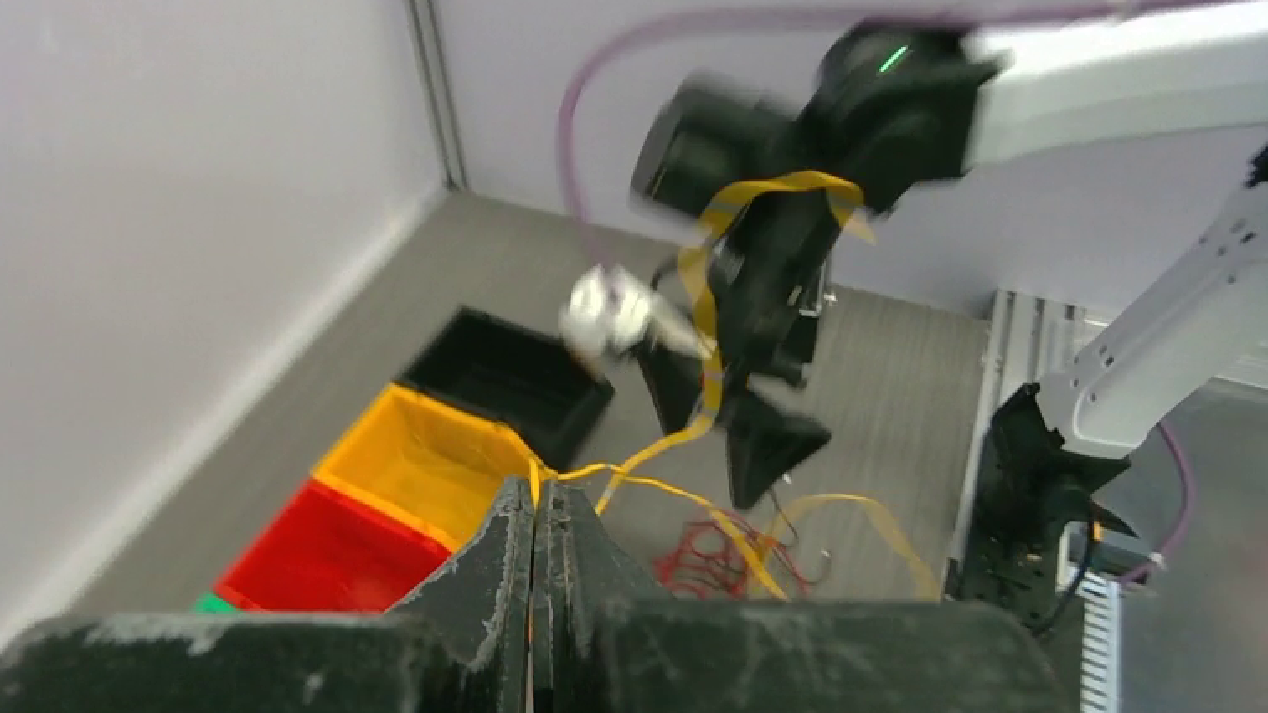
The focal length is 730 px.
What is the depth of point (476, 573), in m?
0.091
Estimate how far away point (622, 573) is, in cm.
9.2
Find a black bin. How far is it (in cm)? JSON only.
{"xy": [501, 370], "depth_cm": 79.3}
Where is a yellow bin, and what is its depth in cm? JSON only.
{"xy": [422, 459], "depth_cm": 73.4}
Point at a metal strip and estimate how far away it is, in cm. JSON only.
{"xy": [426, 35], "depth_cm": 90.2}
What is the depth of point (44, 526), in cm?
65.4
